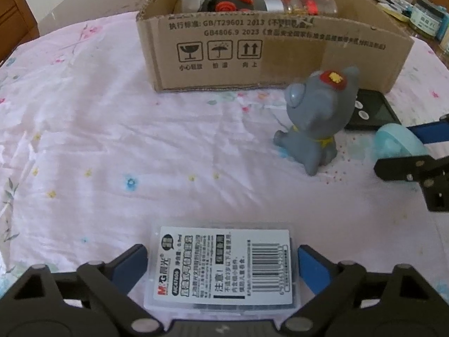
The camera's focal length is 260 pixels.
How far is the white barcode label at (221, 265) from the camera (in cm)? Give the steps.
Actual size ~ 7.8 cm
Endpoints: (156, 264), (291, 268)
Size in the image = sqrt((291 - 156)**2 + (268 - 264)**2) = 135 px
Depth = focal length * actual size / size in the image = 260 * 7.8 / 135 = 15.0 cm
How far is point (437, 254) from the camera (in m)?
0.149
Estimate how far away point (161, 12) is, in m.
0.226
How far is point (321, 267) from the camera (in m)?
0.110
